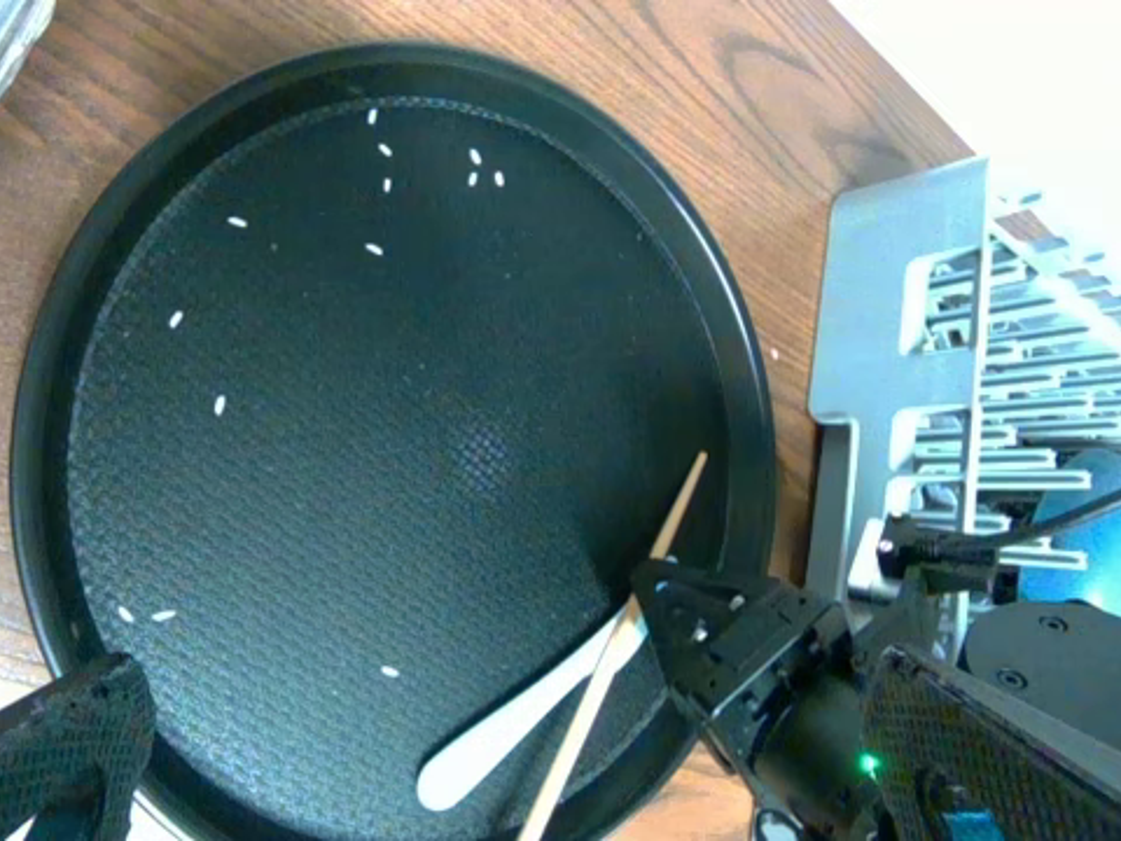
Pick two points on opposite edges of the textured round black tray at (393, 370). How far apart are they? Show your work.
True size ≈ 27.0 cm
Edge pixels: (102, 197), (573, 643)
Size in pixels = sqrt((573 - 102)^2 + (643 - 197)^2) = 649 px
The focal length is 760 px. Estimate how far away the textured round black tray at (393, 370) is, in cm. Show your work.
Depth = focal length * true size / size in pixels = 760 * 27.0 / 649 = 31.6 cm
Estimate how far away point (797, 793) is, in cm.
26.0
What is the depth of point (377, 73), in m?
0.31
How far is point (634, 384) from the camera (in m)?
0.40
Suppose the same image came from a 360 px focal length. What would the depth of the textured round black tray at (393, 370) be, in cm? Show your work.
Depth = focal length * true size / size in pixels = 360 * 27.0 / 649 = 15.0 cm
